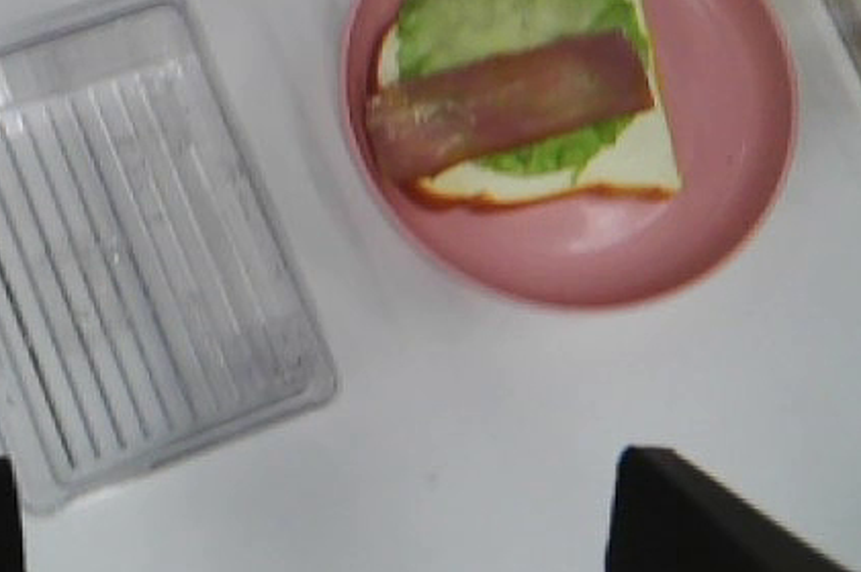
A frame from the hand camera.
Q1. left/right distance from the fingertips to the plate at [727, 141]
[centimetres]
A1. right 19.9 cm

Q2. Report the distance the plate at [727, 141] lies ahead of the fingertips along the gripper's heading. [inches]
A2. roughly 14.2 in

